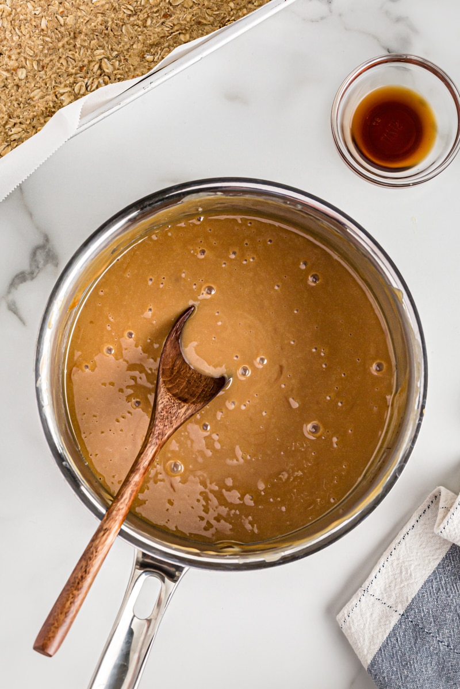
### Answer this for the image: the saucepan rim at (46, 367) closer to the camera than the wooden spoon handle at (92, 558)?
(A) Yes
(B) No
(B) No

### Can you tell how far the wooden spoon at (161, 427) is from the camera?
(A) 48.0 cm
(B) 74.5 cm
(A) 48.0 cm

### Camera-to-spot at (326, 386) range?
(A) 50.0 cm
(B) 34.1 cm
(A) 50.0 cm

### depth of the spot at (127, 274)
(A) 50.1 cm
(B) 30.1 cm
(A) 50.1 cm

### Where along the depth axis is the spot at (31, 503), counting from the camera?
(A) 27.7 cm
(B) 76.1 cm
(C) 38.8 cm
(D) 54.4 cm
(D) 54.4 cm

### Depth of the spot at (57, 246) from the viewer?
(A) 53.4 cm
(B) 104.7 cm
(A) 53.4 cm

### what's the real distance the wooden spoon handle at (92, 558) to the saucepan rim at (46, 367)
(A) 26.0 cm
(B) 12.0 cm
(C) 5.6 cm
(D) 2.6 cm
(B) 12.0 cm

